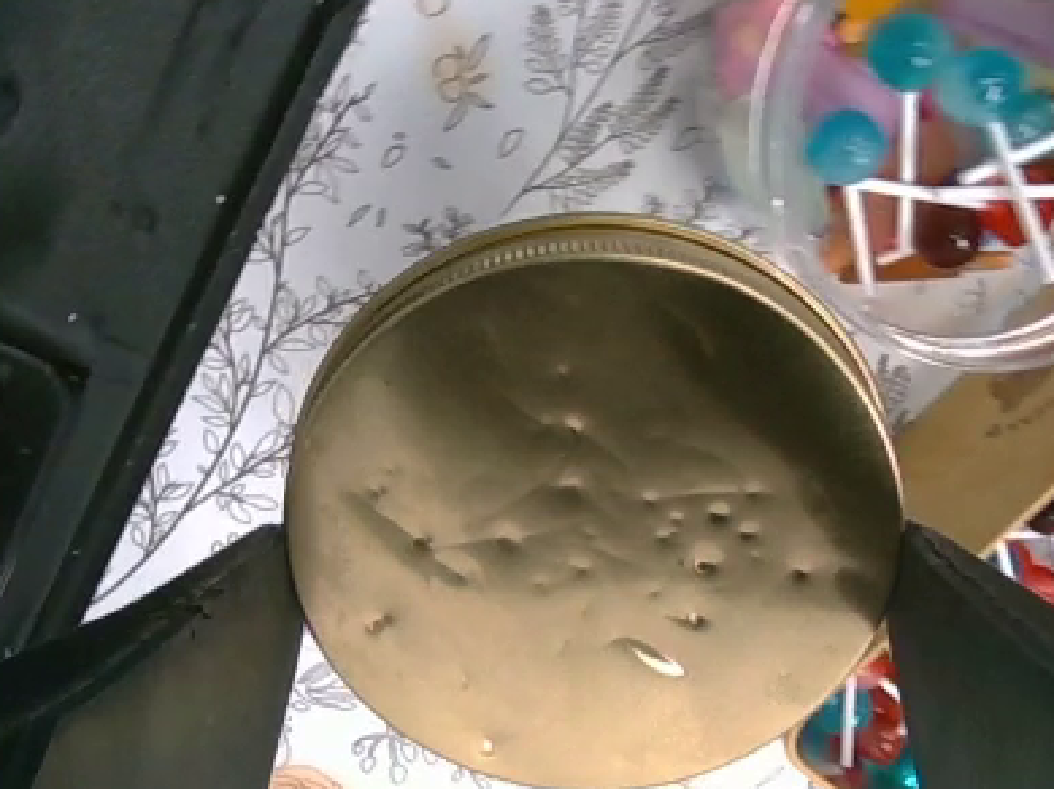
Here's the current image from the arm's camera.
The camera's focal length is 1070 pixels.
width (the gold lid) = 76 millimetres
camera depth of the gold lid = 133 millimetres
